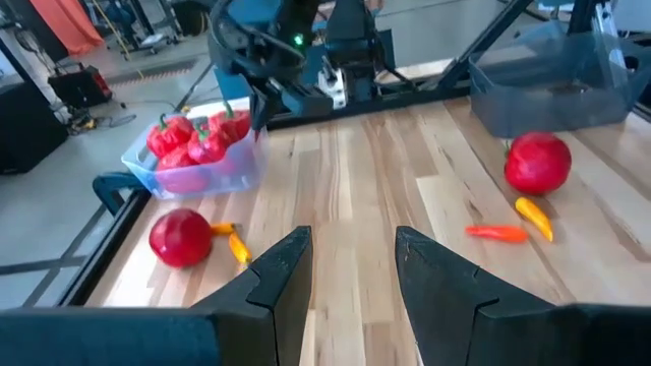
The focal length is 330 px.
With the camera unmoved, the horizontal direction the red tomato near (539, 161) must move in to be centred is left.
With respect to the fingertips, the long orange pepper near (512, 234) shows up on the right side of the frame.
